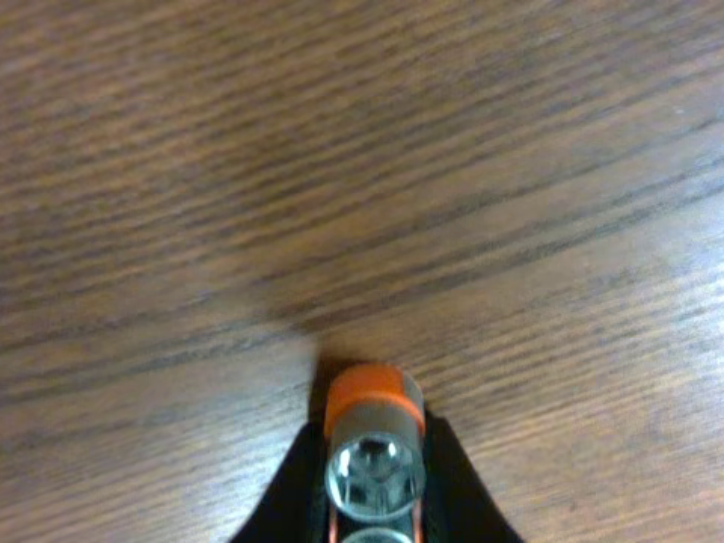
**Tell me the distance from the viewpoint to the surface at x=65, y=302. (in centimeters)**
About 9cm.

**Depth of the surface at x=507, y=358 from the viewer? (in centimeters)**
Maybe 9cm.

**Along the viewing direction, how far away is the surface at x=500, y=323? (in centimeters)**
Close to 9cm.

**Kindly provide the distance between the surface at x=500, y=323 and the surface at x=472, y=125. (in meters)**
That's roughly 0.04m.

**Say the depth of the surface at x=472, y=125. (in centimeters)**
Its depth is about 8cm.

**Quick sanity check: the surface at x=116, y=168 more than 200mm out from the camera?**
No

